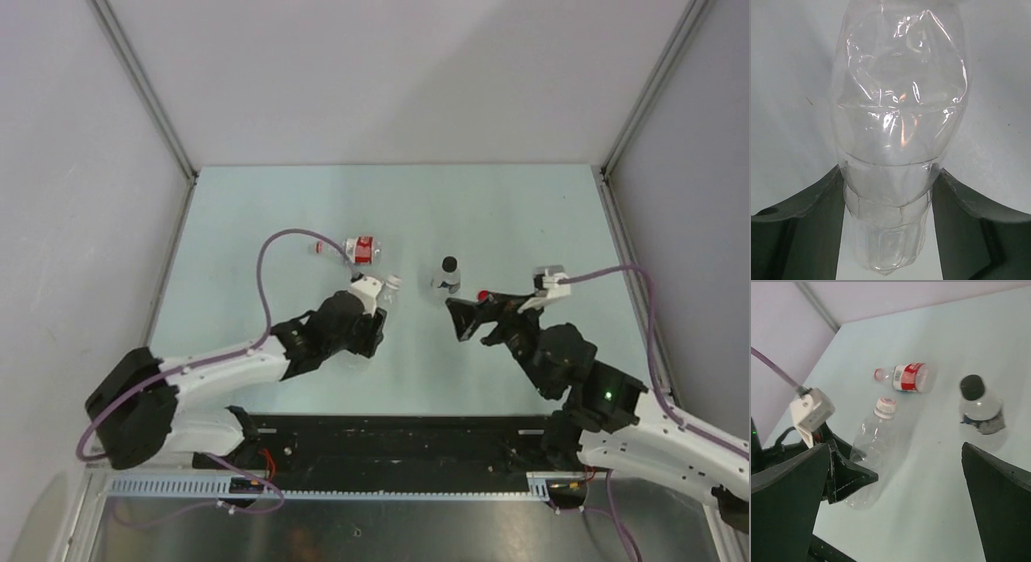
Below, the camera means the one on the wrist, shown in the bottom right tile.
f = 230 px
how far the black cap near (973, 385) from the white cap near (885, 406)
4.8 in.
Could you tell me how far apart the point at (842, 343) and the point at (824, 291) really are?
7.7 in.
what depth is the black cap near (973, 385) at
10.9 in.
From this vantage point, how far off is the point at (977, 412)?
11.6 in.
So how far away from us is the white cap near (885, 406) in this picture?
12.9 in.
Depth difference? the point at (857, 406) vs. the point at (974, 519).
10.7 in.
